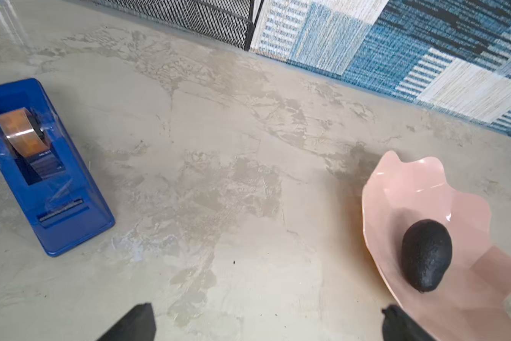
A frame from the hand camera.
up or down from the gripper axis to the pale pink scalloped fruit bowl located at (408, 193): down
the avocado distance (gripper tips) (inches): 13
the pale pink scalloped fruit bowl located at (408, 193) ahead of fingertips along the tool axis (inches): 12
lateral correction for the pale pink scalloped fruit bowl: right
